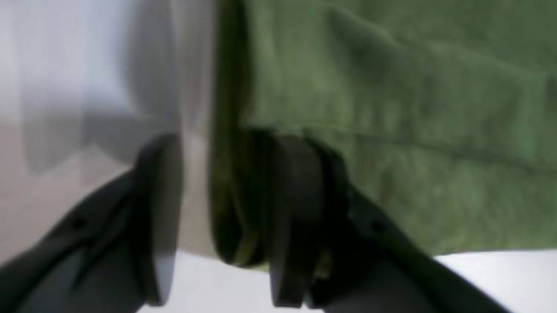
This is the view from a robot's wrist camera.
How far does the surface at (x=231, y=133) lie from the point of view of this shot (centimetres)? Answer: 13.2 centimeters
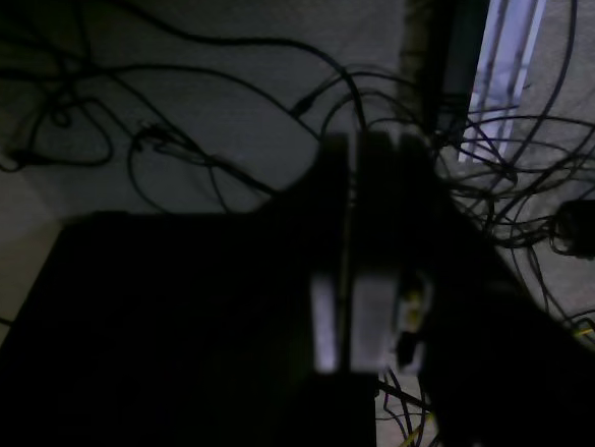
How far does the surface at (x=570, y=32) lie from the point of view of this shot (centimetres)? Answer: 63.5 centimeters
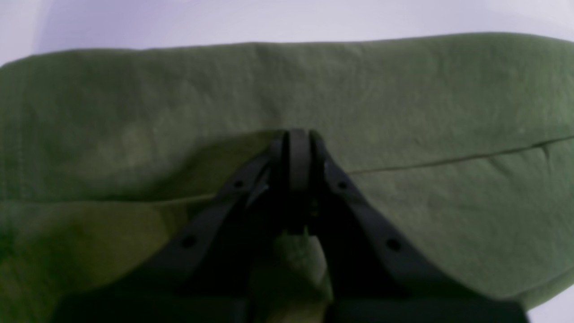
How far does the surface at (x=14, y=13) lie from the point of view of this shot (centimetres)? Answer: 12.4 centimeters
